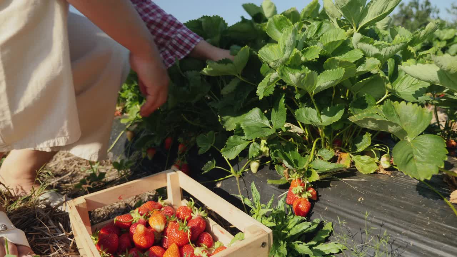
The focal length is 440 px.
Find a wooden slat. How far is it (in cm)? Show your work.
Pixel: (123, 190)
Edges: (75, 203), (174, 171)
Apparent span = sqrt((174 - 75)**2 + (203 - 171)**2) = 104 px
Physical span ~ 17.4 cm
Depth = focal length * physical span / apparent span = 440 * 17.4 / 104 = 73.6 cm
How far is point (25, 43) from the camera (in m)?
0.64
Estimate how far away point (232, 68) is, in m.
0.71
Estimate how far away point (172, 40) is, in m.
0.90
